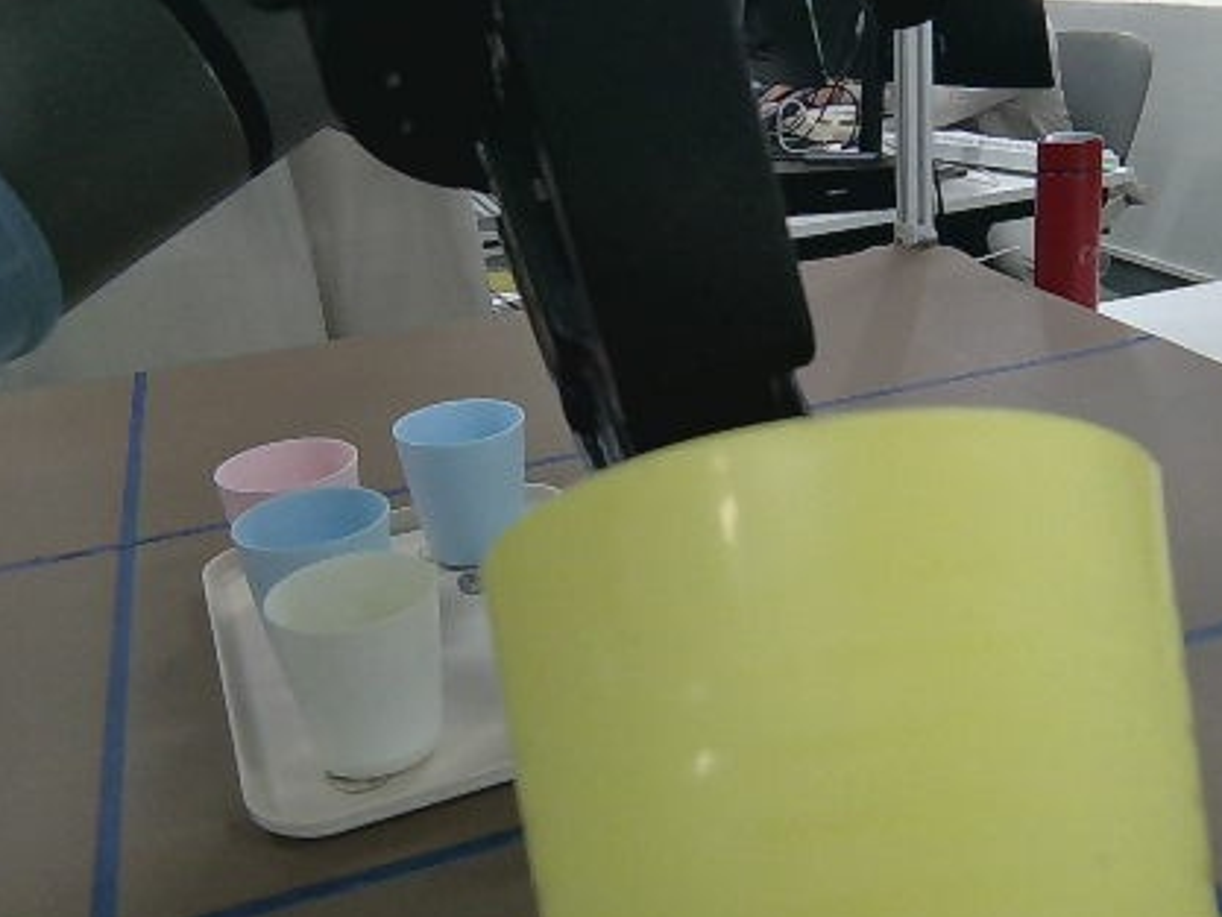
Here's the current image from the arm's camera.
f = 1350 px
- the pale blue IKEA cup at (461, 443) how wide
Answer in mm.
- Around 65 millimetres.
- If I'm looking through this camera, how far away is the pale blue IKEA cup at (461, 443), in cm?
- Around 76.9 centimetres.
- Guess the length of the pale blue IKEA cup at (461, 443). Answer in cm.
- Around 10.4 centimetres.
